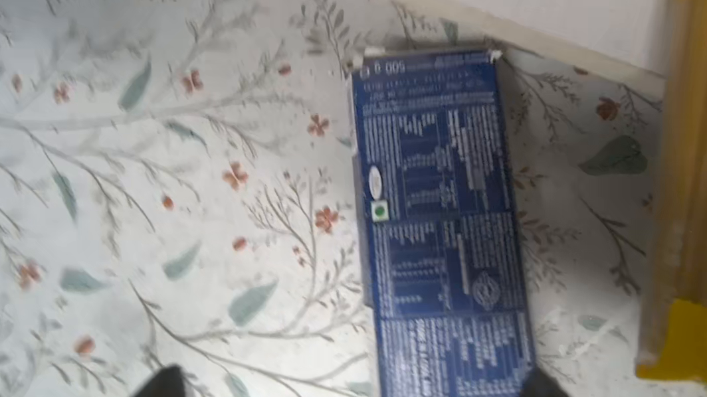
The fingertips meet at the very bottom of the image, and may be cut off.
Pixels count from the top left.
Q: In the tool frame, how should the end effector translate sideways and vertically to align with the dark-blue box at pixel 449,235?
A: Move the gripper 4.6 cm right and 4.1 cm down.
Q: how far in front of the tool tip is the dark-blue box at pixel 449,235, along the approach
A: 10.2 cm along the approach axis.
